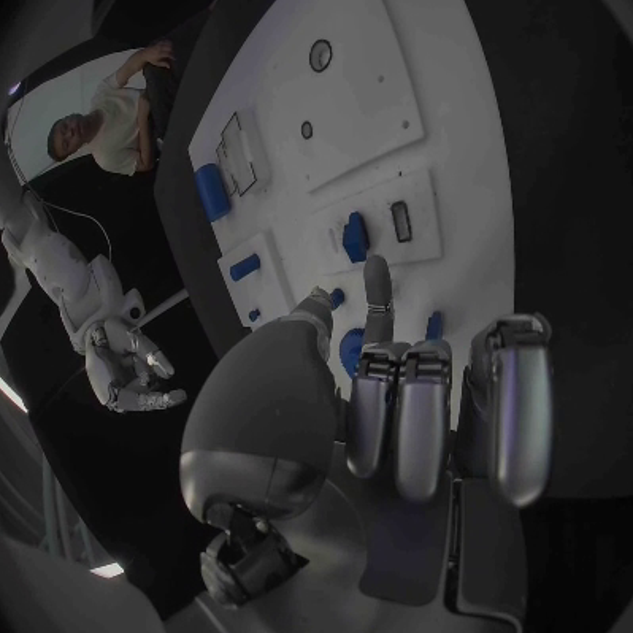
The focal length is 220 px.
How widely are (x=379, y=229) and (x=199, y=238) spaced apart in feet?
1.269

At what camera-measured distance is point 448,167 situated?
0.370 feet

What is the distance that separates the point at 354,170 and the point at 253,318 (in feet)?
0.718

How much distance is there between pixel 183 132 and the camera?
0.299m

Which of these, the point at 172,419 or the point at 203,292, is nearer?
the point at 203,292

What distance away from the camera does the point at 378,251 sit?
0.538 ft

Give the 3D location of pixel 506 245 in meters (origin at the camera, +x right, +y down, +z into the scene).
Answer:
(0.126, -0.039, 0.105)

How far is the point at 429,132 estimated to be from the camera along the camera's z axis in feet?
0.363

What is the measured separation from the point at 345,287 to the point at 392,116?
0.131m

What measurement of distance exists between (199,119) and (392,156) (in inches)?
12.16

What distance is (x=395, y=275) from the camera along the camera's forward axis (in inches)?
6.73

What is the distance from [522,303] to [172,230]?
68.8cm

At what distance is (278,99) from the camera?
159mm

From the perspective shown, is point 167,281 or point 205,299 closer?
point 205,299

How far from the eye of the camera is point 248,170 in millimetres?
202

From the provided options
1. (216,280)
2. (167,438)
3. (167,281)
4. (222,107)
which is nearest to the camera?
(222,107)

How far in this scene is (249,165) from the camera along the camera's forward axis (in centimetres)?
19.7

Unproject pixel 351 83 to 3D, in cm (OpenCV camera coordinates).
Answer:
(2.1, -13.4, 11.9)

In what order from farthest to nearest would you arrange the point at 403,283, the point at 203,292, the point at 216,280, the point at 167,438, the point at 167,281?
the point at 167,281
the point at 167,438
the point at 203,292
the point at 216,280
the point at 403,283

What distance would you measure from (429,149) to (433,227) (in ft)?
0.144

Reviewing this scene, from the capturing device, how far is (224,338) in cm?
52.4

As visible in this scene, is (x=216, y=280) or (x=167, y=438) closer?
(x=216, y=280)

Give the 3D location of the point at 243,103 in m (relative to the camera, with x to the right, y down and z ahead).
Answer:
(-0.087, -0.191, 0.194)
